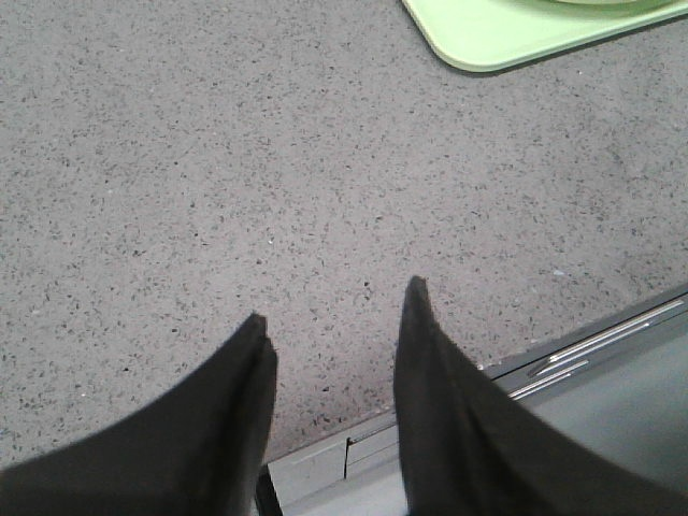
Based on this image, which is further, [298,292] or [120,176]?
[120,176]

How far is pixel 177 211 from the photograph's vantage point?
304 mm

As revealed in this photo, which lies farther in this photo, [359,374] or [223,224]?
[223,224]

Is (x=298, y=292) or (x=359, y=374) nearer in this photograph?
(x=359, y=374)

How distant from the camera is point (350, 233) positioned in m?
0.30

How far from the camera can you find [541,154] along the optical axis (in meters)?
0.32

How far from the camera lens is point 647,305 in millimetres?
279

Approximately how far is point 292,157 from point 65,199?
13.4 cm

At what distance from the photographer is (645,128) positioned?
1.087ft

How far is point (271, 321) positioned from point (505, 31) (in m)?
0.26

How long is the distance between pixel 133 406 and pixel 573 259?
0.24 m

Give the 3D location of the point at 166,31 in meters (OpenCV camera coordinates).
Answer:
(-0.126, -0.143, 0.374)

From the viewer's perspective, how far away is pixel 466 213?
0.30 m

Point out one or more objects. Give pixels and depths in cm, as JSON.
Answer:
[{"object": "green tray", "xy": [505, 32], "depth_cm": 36.8}]

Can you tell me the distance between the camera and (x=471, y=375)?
91mm

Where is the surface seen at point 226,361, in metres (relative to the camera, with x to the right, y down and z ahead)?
(-0.021, 0.023, 0.095)

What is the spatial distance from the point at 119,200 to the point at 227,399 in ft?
0.84

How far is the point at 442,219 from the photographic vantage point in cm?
30.1
